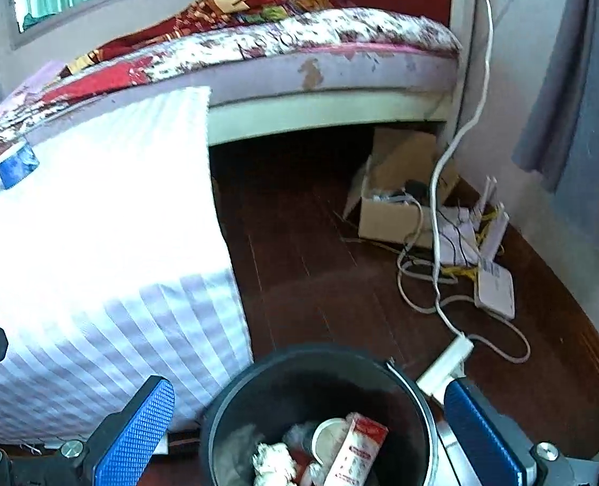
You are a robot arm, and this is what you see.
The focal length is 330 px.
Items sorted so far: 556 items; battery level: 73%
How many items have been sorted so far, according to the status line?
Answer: According to the status line, 556 items have been sorted so far.
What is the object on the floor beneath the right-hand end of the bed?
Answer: It is an open cardboard box.
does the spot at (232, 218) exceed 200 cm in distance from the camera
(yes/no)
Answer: no
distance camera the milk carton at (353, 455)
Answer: Depth: 34.0 cm.
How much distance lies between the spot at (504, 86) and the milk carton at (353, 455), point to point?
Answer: roughly 89.3 cm
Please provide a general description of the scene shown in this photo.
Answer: The photo shows a bedroom with a dark wooden floor, a bed with floral bedding, and a table covered by a pale checked cloth. An open cardboard box, a white networking device and several cables lie on the floor near the wall. In the foreground, a dark bin containing discarded items sits between two blue-padded gripper fingers.
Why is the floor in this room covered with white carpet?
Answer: It is not; the floor is dark brown wood.
